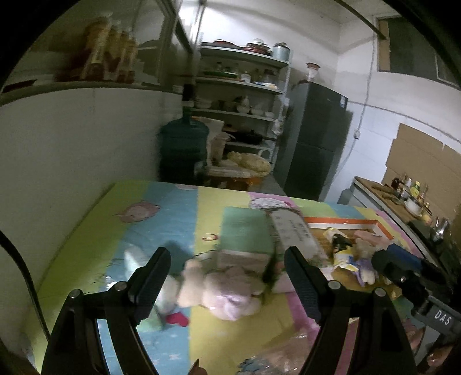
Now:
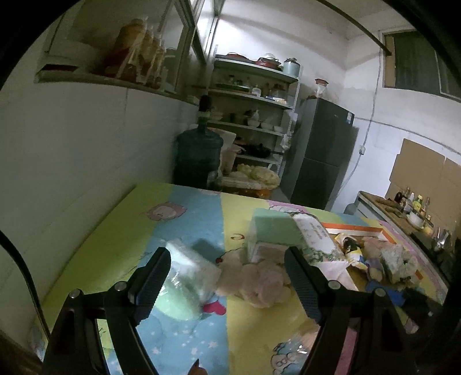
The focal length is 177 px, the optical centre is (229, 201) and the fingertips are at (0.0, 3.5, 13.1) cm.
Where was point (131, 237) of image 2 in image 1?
[102, 242]
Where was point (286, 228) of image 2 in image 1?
[258, 229]
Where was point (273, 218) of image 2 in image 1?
[244, 218]
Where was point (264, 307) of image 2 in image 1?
[230, 319]
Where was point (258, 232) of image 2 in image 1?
[224, 236]
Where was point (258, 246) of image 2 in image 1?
[222, 253]
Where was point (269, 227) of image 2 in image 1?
[238, 229]
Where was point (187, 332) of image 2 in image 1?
[149, 343]
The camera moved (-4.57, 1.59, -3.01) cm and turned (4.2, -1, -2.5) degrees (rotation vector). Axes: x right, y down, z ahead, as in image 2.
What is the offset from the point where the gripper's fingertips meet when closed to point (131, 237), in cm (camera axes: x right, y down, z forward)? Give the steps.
Match in image 1: (102, 242)
Lens distortion: too large to triangulate
Depth by eye: about 26.8 cm
Right of the camera: about -16.9 cm
Down from the camera: about 6.3 cm
Offset = (right, down, depth) - fingertips = (-16.9, 6.3, 26.8) - (0.0, 3.5, 13.1) = (-16.9, 2.8, 13.7) cm
Would closing now pinch that exact spot? no
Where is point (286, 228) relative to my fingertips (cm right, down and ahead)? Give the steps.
Match in image 1: (258, 229)
Lens distortion: too large to triangulate
Depth by eye: about 25.4 cm
Right of the camera: about 8.6 cm
Down from the camera: about 4.0 cm
Offset = (right, down, depth) - fingertips = (8.6, 4.0, 25.4) - (0.0, 3.5, 13.1) = (8.6, 0.5, 12.3) cm
Would closing now pinch that exact spot? no
